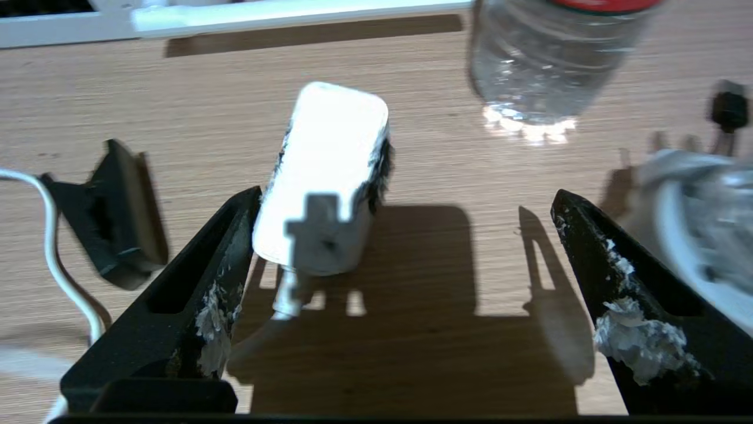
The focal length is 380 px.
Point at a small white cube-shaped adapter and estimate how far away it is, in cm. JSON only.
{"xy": [330, 175], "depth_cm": 10.5}
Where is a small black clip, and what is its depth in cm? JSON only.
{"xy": [108, 208], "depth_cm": 13.8}
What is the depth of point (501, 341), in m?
0.136
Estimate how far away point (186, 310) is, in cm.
7.1
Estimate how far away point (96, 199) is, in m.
0.138
